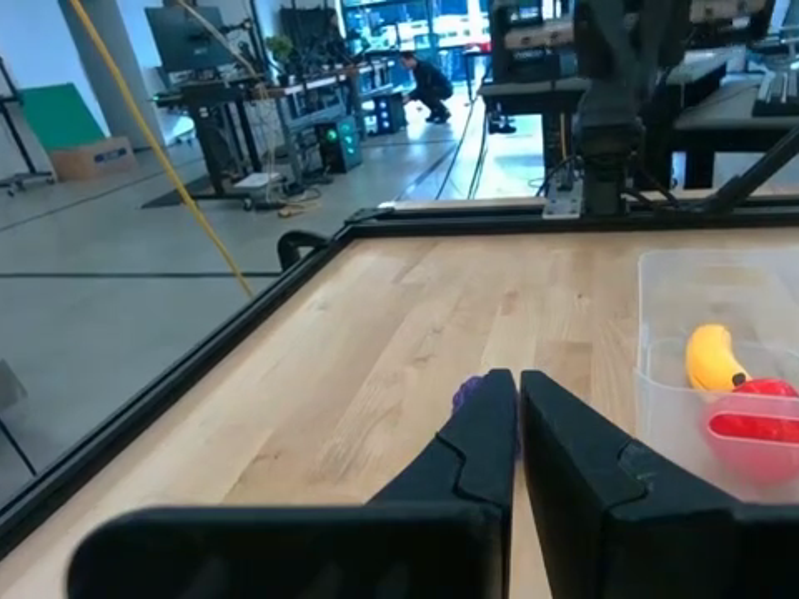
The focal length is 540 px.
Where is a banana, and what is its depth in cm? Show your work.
Location: (716, 371)
Edges: (687, 371), (732, 350)
Span in pixels = √((732 − 687)² + (371 − 350)²) = 50 px
Physical span ≈ 3.4 cm
Depth = focal length × physical span / span in pixels = 540 × 3.4 / 50 = 36.7 cm
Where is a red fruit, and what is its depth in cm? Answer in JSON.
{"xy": [756, 426], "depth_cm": 29.1}
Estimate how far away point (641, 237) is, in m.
0.688
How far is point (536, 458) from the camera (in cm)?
8.9
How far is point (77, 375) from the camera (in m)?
2.242
